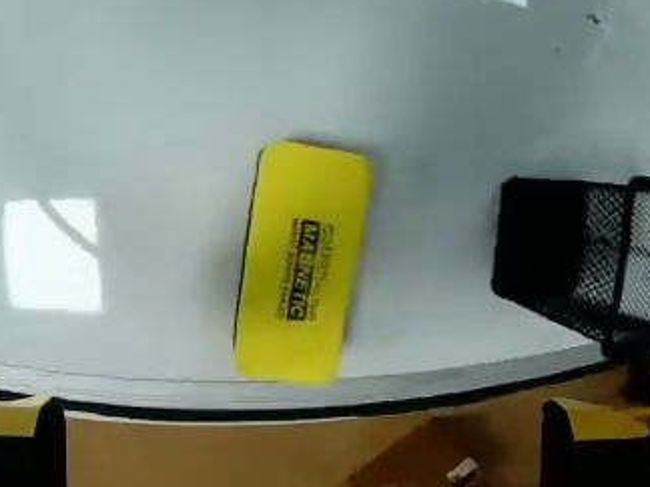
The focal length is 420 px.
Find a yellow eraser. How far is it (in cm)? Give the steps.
Pixel: (307, 213)
Edge pixels: (284, 380), (318, 146)
Apparent size = √((318 - 284)² + (380 - 146)²) = 236 px
True size ≈ 10.8 cm
Distance from the camera = focal length · true size / apparent size = 420 · 10.8 / 236 = 19.2 cm
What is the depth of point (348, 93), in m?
0.204
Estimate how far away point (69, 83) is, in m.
0.180
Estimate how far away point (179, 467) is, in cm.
102.3
